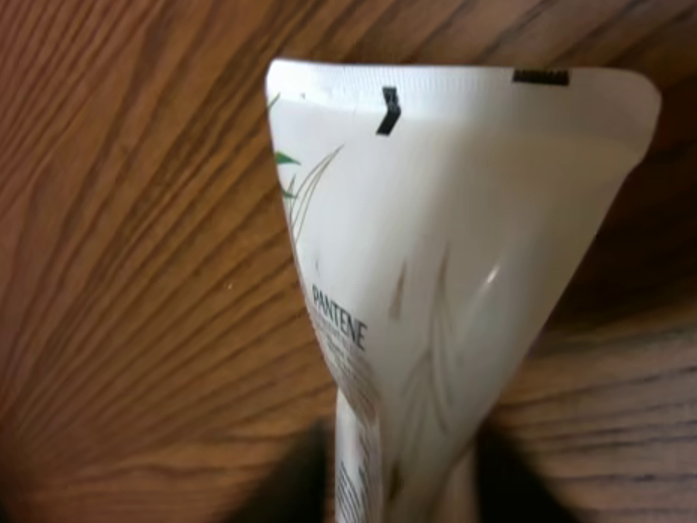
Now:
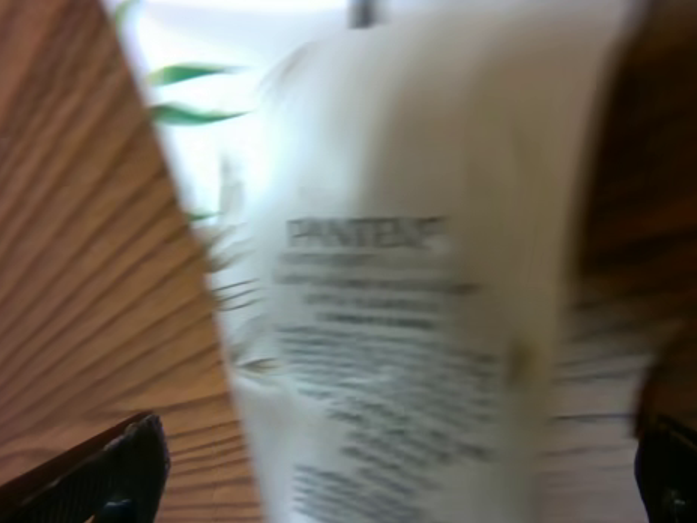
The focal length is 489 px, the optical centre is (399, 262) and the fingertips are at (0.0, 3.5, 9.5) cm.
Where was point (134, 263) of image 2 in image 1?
[263, 303]
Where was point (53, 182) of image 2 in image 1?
[194, 227]
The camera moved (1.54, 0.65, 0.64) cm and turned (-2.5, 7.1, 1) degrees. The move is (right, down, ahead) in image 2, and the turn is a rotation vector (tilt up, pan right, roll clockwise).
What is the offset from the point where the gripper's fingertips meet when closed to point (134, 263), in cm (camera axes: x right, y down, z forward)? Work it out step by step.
In image 1: (263, 303)
Lens distortion: small
Without the rotation = (263, 303) rotated by (2.5, -7.1, -1) degrees = (196, 286)
Shift in x = 196 - 134 = 62 px
Pixels from centre = 196 - 399 = -203 px
Depth = (focal length * move right - pixels from centre * move ahead) / shift = (489 * 1.54 - (-203) * 0.64) / 62 = (753.06 - (-129.92)) / 62 = 882.98 / 62 = 14.2 cm
Right of the camera = (x - centre x) * depth / focal length = (134 - 399) * 14.2 / 489 = -7.7 cm
Down from the camera = (y - centre y) * depth / focal length = (263 - 262) * 14.2 / 489 = 0.0 cm
Offset = (right, down, depth) - fingertips = (-7.7, 0.0, 14.2) - (0.0, 3.5, 9.5) = (-7.7, -3.5, 4.7) cm
Between the fingers? no
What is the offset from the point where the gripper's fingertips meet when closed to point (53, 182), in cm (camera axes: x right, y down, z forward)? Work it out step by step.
In image 1: (194, 227)
Lens distortion: small
Without the rotation = (194, 227) rotated by (2.5, -7.1, -1) degrees = (117, 207)
Shift in x = 117 - 53 = 64 px
Pixels from centre = 117 - 399 = -282 px
Depth = (focal length * move right - pixels from centre * move ahead) / shift = (489 * 1.54 - (-282) * 0.64) / 64 = (753.06 - (-180.48)) / 64 = 933.54 / 64 = 14.6 cm
Right of the camera ~ -10.5 cm
Down from the camera ~ -2.4 cm
Offset = (right, down, depth) - fingertips = (-10.5, -2.4, 14.6) - (0.0, 3.5, 9.5) = (-10.5, -5.9, 5.1) cm
Between the fingers? no
